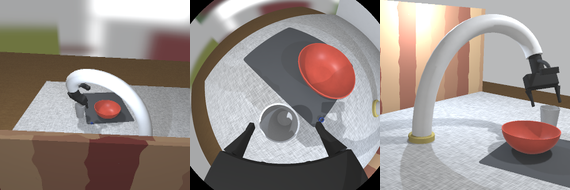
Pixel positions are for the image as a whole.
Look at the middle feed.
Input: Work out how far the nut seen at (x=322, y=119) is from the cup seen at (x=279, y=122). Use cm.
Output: About 13.5 centimeters.
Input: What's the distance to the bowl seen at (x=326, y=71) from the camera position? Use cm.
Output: About 22.9 centimeters.
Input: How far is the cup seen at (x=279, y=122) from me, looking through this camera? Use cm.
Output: About 21.2 centimeters.
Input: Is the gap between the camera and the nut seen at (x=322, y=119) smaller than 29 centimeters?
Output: Yes.
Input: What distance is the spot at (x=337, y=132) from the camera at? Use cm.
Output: About 18.5 centimeters.
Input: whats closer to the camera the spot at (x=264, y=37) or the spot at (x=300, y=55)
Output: The spot at (x=300, y=55).
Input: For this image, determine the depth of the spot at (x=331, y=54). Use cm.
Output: About 20.3 centimeters.
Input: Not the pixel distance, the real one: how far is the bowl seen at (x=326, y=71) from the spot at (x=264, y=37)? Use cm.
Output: About 37.0 centimeters.
